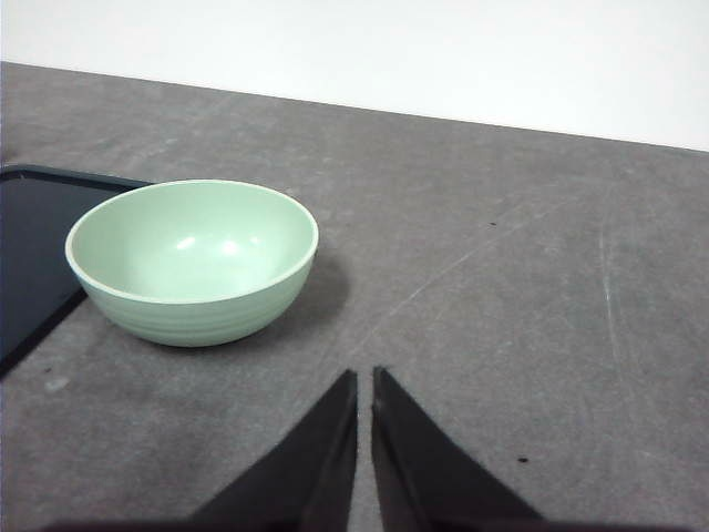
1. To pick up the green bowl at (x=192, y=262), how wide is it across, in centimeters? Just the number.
12.2
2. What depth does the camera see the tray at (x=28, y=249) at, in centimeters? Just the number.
35.1
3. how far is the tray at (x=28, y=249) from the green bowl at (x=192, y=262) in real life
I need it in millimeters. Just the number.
113
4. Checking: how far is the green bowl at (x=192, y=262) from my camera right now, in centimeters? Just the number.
35.5
